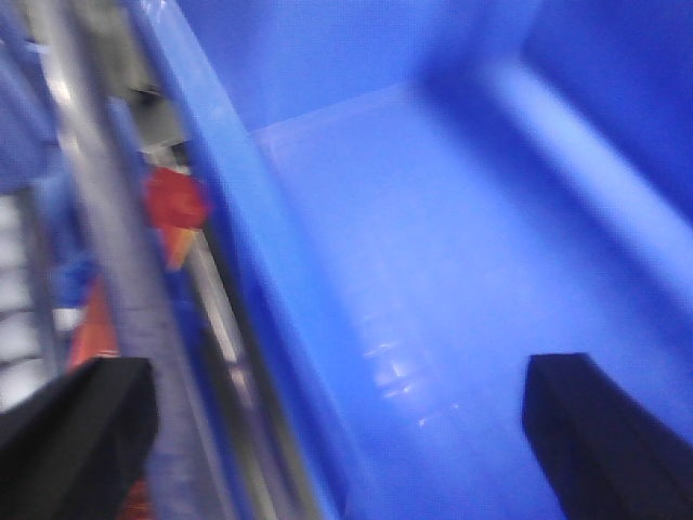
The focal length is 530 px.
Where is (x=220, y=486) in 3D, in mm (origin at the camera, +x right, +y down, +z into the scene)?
(-57, 125, 269)

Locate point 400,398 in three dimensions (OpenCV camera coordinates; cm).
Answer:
(3.9, 9.5, 31.6)

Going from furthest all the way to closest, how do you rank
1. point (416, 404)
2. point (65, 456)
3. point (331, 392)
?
point (416, 404) > point (331, 392) > point (65, 456)

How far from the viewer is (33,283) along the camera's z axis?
0.387 metres

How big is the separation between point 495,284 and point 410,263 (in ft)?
0.190

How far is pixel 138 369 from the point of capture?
0.107 m

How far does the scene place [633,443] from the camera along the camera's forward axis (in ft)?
0.277

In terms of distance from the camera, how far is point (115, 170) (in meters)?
0.389

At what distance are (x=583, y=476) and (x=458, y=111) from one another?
1.350ft

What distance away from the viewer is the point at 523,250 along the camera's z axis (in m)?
0.379

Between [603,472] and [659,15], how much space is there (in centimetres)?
39.0

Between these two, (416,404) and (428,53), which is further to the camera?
(428,53)

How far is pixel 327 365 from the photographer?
19.6 centimetres

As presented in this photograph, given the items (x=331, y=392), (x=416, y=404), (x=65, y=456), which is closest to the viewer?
(x=65, y=456)

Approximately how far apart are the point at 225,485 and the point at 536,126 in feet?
1.176

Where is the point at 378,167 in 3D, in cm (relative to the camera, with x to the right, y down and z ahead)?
(3.5, -5.5, 42.2)

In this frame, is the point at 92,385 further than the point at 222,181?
No

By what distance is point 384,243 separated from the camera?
380 mm

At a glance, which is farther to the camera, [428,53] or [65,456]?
[428,53]

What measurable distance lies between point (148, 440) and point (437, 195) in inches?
12.89

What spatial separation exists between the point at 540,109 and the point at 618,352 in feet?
0.718

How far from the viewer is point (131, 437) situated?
10.4cm

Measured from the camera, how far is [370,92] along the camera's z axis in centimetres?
46.1
